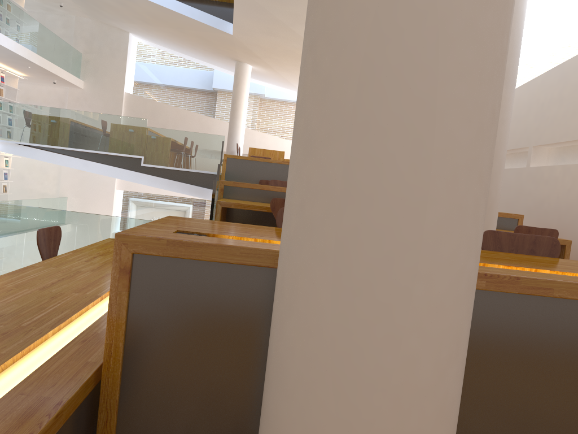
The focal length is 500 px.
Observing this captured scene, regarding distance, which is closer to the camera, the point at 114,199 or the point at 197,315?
the point at 197,315

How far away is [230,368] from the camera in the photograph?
137 cm

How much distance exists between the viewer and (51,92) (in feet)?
47.2

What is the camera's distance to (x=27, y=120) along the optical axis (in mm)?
10101

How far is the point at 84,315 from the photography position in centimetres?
191

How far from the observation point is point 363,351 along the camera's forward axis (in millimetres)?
911

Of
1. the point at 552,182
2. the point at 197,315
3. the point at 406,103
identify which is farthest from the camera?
the point at 552,182

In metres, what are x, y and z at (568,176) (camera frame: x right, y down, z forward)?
(3.03, -0.44, 5.43)

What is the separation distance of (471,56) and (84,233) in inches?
146

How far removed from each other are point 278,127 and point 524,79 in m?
8.95

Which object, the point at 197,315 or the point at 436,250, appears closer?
the point at 436,250

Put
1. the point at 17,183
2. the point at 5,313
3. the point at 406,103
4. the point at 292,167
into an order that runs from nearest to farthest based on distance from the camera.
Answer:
the point at 406,103 < the point at 292,167 < the point at 5,313 < the point at 17,183

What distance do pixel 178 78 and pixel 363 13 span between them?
14.8 m

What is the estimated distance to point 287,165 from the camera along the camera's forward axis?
7900 mm

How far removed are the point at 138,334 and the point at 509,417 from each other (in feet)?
3.48

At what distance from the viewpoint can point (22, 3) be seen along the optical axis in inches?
510

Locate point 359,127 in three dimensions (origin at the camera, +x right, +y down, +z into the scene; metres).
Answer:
(0.13, -0.16, 0.91)

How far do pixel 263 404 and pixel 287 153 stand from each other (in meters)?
14.0

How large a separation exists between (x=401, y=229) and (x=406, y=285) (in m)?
0.10

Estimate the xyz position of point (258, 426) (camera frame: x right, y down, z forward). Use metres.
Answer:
(-0.08, 0.58, 1.38)

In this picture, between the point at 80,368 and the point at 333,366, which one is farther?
the point at 80,368

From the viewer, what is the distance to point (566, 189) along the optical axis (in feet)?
17.8

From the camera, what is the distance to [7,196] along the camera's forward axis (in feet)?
43.4
